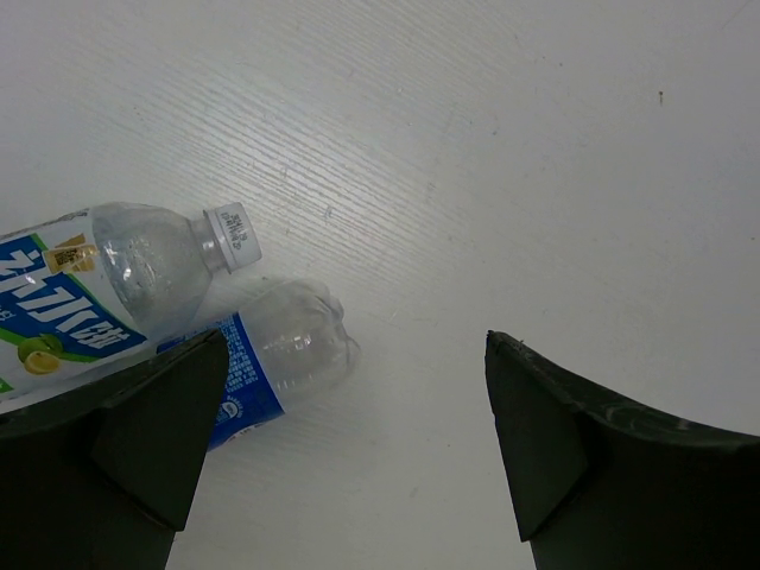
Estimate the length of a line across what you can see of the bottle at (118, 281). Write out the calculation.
Real size ~ 6.1 cm
Opposite edges: (99, 207), (137, 352)
Size in the image = sqrt((137 - 99)**2 + (352 - 207)**2) = 150 px
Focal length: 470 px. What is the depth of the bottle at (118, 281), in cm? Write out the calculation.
Depth = focal length * real size / size in the image = 470 * 6.1 / 150 = 19.1 cm
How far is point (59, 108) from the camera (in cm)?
22.2
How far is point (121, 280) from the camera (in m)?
0.183
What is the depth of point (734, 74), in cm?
34.9
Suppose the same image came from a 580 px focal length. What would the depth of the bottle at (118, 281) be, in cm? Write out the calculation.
Depth = focal length * real size / size in the image = 580 * 6.1 / 150 = 23.6 cm
